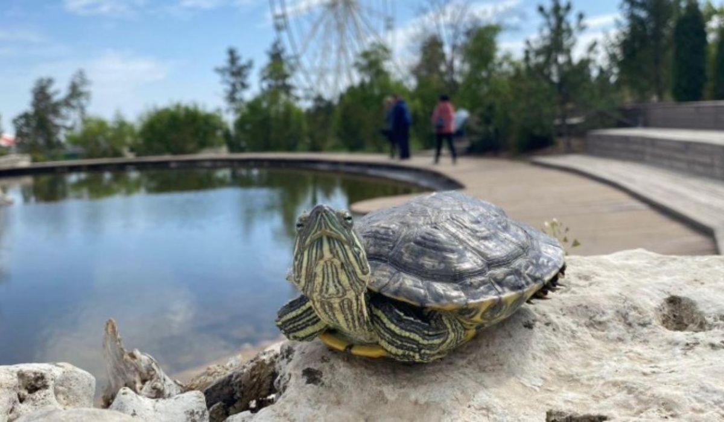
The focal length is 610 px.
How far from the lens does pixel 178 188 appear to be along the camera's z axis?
14.5 metres

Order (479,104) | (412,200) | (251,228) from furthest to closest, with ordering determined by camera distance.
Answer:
(479,104) > (251,228) > (412,200)

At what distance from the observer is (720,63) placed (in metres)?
14.6

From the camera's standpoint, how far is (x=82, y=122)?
87.8 ft

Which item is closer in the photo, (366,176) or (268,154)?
(366,176)

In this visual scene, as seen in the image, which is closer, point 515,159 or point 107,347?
point 107,347

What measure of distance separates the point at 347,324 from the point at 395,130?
1375 cm

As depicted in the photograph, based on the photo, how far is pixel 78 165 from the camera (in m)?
20.9

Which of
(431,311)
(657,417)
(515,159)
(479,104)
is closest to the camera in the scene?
(657,417)

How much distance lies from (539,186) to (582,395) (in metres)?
7.27

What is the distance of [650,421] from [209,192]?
12.4m

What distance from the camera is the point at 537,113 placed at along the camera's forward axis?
13.9m

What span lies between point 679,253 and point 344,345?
342 cm

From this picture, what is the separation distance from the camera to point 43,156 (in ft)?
81.2

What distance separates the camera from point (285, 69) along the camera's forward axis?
29703 millimetres

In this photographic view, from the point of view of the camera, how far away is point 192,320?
496 cm

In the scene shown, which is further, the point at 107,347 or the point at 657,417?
the point at 107,347

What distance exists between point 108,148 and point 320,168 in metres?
12.4

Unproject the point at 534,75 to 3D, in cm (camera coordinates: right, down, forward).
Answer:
(405, -318, 1422)

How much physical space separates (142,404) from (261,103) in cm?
2336

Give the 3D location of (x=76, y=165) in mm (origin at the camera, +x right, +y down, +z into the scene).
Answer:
(-9819, -1555, 20859)

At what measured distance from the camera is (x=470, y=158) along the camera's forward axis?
15.3 metres

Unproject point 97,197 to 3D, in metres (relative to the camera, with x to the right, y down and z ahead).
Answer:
(-5.81, -0.30, 13.33)
